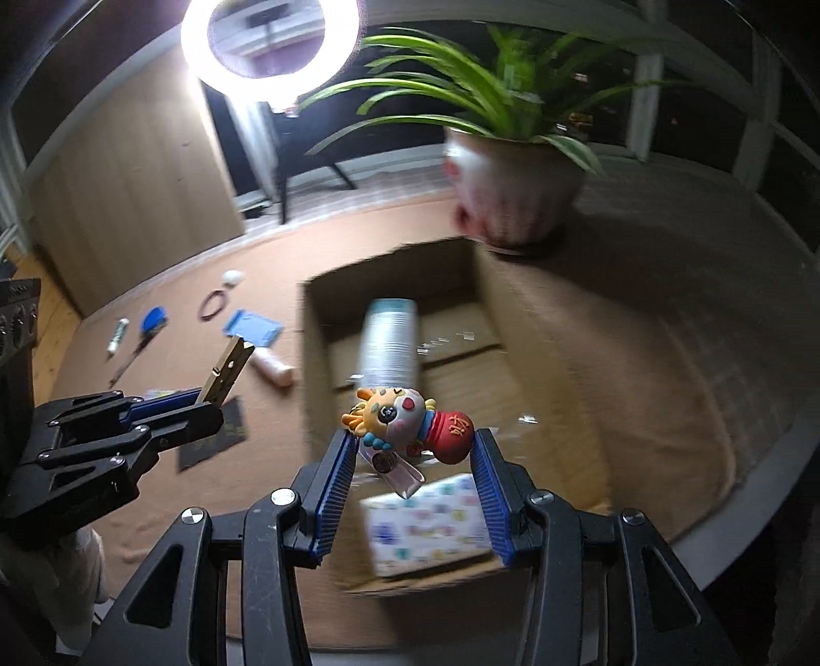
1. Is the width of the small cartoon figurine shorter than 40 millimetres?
yes
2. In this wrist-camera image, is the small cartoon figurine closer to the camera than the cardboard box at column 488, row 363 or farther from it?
closer
